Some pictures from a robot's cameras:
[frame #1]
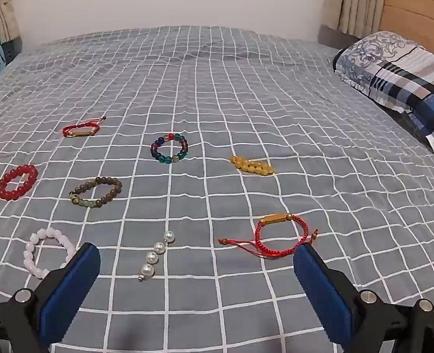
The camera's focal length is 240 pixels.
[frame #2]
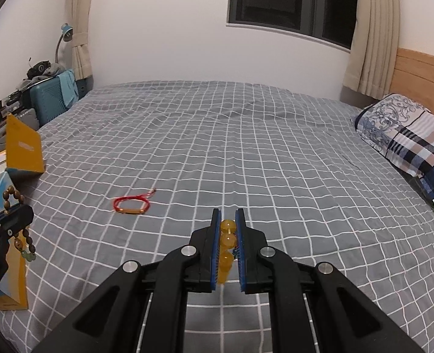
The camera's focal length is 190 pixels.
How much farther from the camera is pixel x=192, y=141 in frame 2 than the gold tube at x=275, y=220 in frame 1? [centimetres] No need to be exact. 30
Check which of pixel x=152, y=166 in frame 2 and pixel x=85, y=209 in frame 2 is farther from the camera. pixel x=152, y=166 in frame 2
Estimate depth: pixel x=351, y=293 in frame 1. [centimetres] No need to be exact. 7
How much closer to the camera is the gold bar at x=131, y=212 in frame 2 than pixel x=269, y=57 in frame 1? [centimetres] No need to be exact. 56
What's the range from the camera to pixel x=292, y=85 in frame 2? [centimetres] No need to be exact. 97
